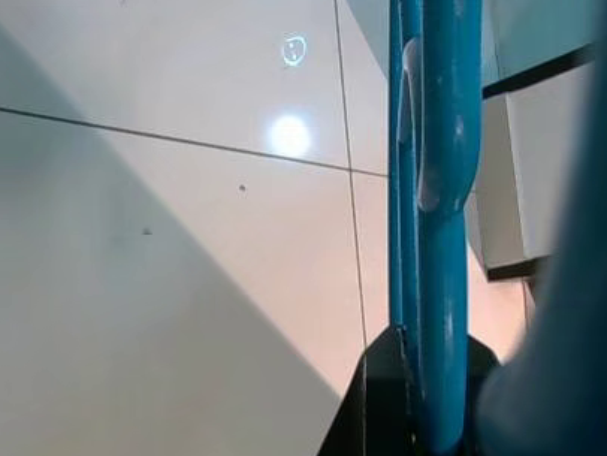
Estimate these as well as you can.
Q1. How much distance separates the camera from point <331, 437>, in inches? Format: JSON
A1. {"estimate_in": 2.9}

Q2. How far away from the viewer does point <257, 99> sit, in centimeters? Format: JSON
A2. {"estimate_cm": 87.9}

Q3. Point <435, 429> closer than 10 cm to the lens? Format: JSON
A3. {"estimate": true}

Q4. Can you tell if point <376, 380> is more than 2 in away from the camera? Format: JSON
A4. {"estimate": true}

